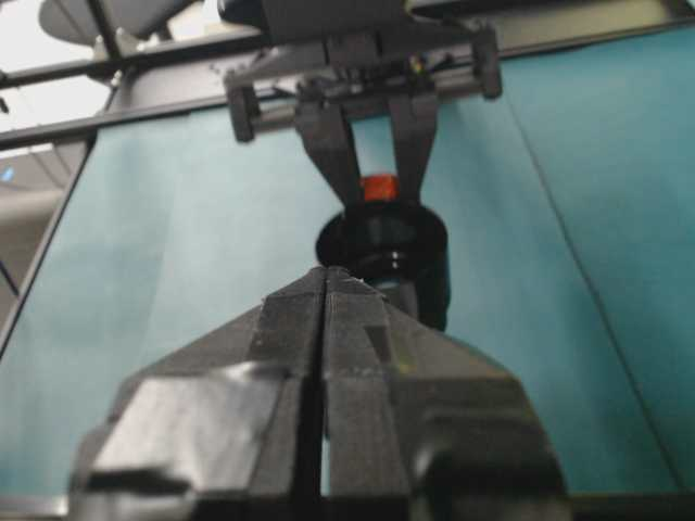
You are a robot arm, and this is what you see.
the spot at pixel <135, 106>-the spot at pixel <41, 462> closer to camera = The spot at pixel <41, 462>.
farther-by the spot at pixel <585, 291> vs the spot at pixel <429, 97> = 145 millimeters.
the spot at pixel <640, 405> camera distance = 414 millimeters.
